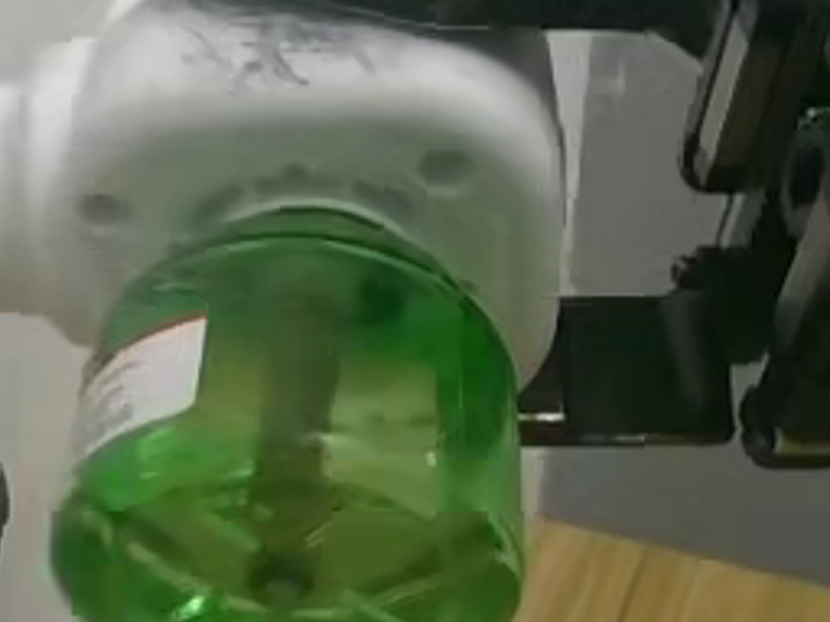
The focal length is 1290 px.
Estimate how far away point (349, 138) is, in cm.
11.2
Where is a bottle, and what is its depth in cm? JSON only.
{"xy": [291, 503], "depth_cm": 10.0}
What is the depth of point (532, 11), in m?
0.115
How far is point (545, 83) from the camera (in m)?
0.122
